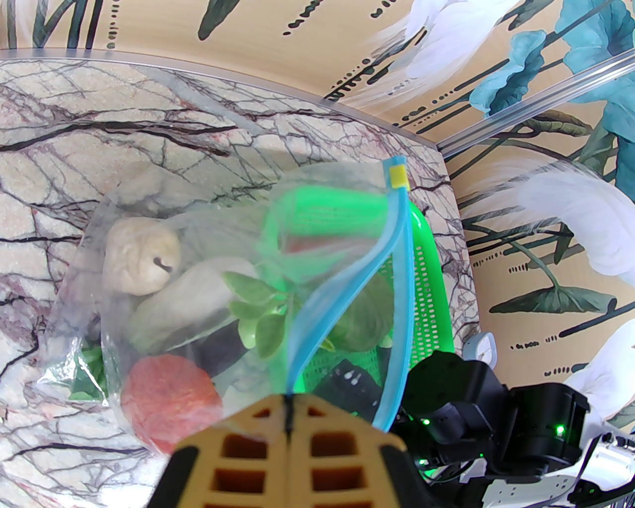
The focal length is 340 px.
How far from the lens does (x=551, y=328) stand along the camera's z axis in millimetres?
552

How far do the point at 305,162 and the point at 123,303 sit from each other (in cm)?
31.3

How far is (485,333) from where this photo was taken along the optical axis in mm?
587

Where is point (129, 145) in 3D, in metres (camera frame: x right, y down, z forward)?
(-0.172, -0.107, 0.317)

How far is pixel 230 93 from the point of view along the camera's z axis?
0.41 m

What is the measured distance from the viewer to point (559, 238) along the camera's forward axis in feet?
1.79

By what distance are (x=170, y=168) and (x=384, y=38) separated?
360mm

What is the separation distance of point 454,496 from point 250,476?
602 millimetres

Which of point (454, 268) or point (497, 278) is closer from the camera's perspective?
point (454, 268)

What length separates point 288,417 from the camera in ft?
0.24

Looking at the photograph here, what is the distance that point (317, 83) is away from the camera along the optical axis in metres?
0.51

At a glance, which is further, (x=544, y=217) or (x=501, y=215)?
(x=501, y=215)

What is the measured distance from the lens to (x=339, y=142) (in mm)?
514

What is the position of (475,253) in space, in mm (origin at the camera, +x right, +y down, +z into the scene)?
(470, 24, 738)

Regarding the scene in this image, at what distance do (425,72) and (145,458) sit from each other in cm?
68.3

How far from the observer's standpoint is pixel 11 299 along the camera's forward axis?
0.693ft

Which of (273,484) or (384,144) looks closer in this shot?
(273,484)

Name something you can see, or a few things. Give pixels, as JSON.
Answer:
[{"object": "zip-top bag", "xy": [209, 233]}]
